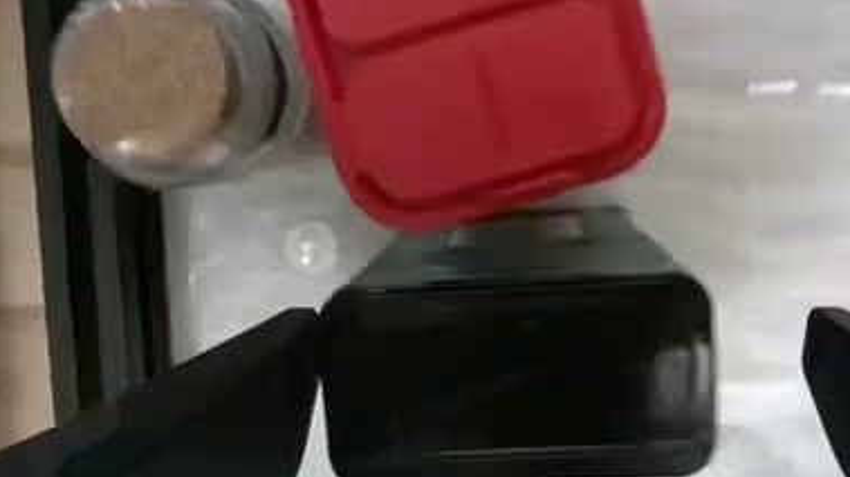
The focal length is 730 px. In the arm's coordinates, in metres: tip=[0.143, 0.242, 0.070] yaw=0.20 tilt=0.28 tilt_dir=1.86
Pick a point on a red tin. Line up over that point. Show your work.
Red tin: pixel (451, 5)
Going straight down, the gripper lands at: (567, 336)
Offset right in the image ≈ -0.016 m
Offset up in the image ≈ 0.047 m
Image right, in the arm's axes = (cos(yaw), sin(yaw)) = (cos(0.20), sin(0.20)) = (0.980, 0.199)
Image up, in the arm's axes = (-sin(yaw), cos(yaw)) = (-0.199, 0.980)
Move = offset right · image right + offset up · image up = -0.016 · (0.980, 0.199) + 0.047 · (-0.199, 0.980) = (-0.025, 0.043) m
Goal = tip + move = (0.143, 0.242) + (-0.025, 0.043) = (0.118, 0.285) m
Length of the move = √((-0.025)² + 0.043²) = 0.050 m
Lined up before moving (within 0.02 m)? 0.050 ≥ 0.02, so no
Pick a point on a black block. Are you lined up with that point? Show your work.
Black block: pixel (516, 370)
Going straight down, the gripper lands at: (567, 336)
Offset right in the image ≈ -0.007 m
Offset up in the image ≈ -0.004 m
Image right, in the arm's axes = (cos(yaw), sin(yaw)) = (cos(0.20), sin(0.20)) = (0.980, 0.199)
Image up, in the arm's axes = (-sin(yaw), cos(yaw)) = (-0.199, 0.980)
Move = offset right · image right + offset up · image up = -0.007 · (0.980, 0.199) + (-0.004) · (-0.199, 0.980) = (-0.006, -0.005) m
Goal = tip + move = (0.143, 0.242) + (-0.006, -0.005) = (0.137, 0.237) m
Length of the move = √((-0.006)² + (-0.005)²) = 0.008 m
Lined up (within 0.02 m)? 0.008 < 0.02, so yes
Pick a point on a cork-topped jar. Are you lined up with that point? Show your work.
Cork-topped jar: pixel (160, 77)
Going straight down, the gripper lands at: (567, 336)
Offset right in the image ≈ -0.070 m
Offset up in the image ≈ 0.041 m
Image right, in the arm's axes = (cos(yaw), sin(yaw)) = (cos(0.20), sin(0.20)) = (0.980, 0.199)
Image up, in the arm's axes = (-sin(yaw), cos(yaw)) = (-0.199, 0.980)
Move = offset right · image right + offset up · image up = -0.070 · (0.980, 0.199) + 0.041 · (-0.199, 0.980) = (-0.077, 0.026) m
Goal = tip + move = (0.143, 0.242) + (-0.077, 0.026) = (0.066, 0.268) m
Length of the move = √((-0.077)² + 0.026²) = 0.081 m
Lined up (within 0.02 m)? 0.081 ≥ 0.02, so no
